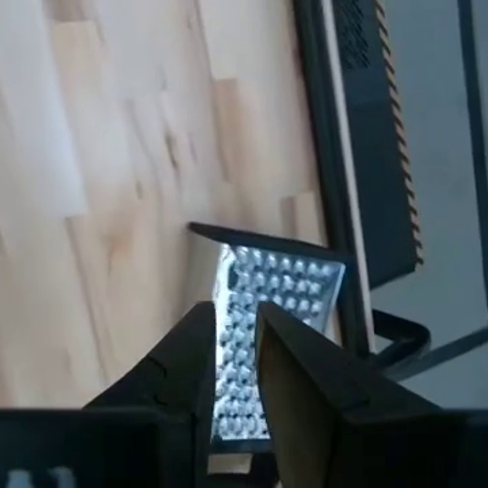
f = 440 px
The planar move that aligns the end effector with the grater at (240, 339) is 0.025 meters to the right and 0.138 meters down.
The estimated depth of the grater at (240, 339) from the camera is 0.354 meters.
